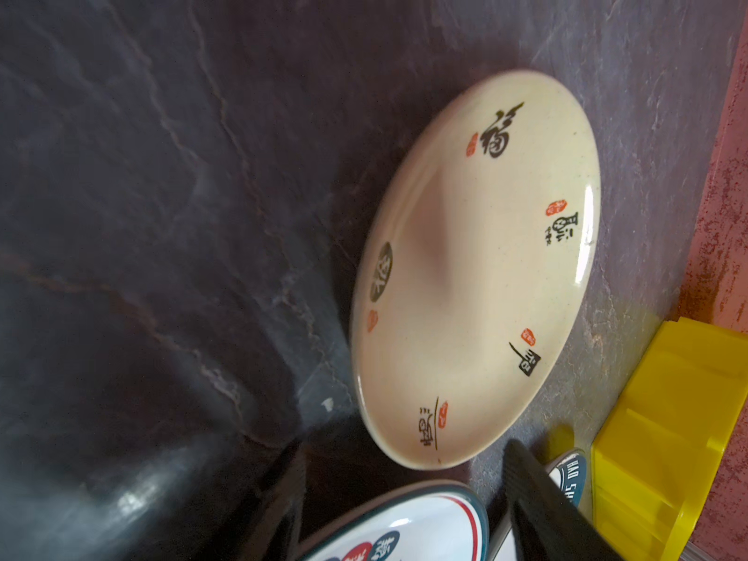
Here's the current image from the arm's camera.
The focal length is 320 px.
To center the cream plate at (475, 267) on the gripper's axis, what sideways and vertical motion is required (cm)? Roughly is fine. 3 centimetres to the right, then 3 centimetres up
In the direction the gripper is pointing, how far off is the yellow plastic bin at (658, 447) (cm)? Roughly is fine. approximately 16 centimetres
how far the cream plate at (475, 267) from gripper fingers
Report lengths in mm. approximately 72 millimetres
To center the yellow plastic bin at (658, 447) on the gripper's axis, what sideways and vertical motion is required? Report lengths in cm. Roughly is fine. 27 centimetres to the right, then 22 centimetres down
